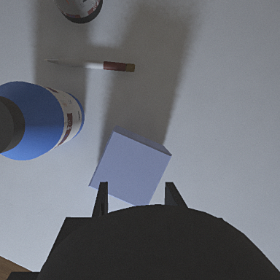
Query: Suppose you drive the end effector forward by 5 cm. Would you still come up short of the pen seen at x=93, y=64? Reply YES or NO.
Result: YES
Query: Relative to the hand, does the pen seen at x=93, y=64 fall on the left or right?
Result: Left
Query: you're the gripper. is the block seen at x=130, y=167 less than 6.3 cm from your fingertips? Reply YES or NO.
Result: YES
